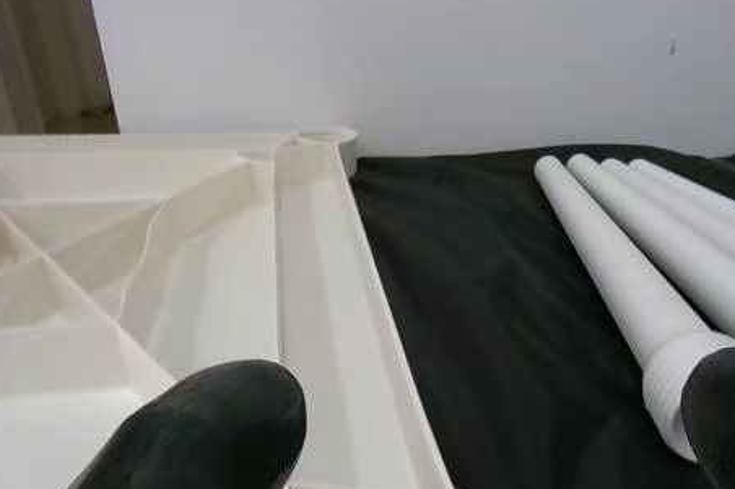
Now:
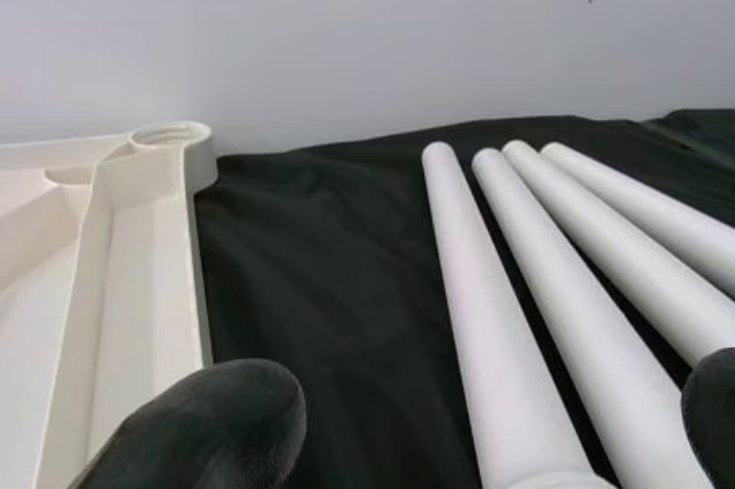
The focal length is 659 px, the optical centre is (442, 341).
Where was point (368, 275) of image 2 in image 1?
[485, 239]
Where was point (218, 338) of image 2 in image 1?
[382, 270]
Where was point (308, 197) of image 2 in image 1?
[432, 188]
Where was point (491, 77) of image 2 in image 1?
[584, 110]
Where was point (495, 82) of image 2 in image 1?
[587, 114]
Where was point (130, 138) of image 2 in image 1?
[295, 135]
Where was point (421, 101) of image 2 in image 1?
[524, 126]
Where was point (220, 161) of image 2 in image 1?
[359, 160]
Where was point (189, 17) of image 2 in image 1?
[350, 45]
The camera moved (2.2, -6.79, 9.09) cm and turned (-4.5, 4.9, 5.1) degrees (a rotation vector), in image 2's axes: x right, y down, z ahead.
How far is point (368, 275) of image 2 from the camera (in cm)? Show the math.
In image 1: (485, 239)
Lens distortion: small
Corrected for the turn = (485, 239) rotated by (4.5, -4.9, -5.1) degrees = (417, 184)
Disparity in y = 184 - 275 = -91 px
Pixels from centre = 184 - 341 = -157 px
Depth = (focal length * move down - pixels from centre * move ahead) / disparity = (659 * (-6.79) - (-157) * 9.09) / (-91) = (-4474.61 - (-1427.13)) / (-91) = -3047.48 / (-91) = 33.5 cm
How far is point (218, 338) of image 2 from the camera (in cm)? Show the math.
In image 1: (382, 270)
Lens distortion: small
Corrected for the turn = (382, 270) rotated by (4.5, -4.9, -5.1) degrees = (315, 224)
Disparity in y = 224 - 338 = -114 px
Pixels from centre = 224 - 341 = -117 px
Depth = (focal length * move down - pixels from centre * move ahead) / disparity = (659 * (-6.79) - (-117) * 9.09) / (-114) = (-4474.61 - (-1063.53)) / (-114) = -3411.08 / (-114) = 29.9 cm
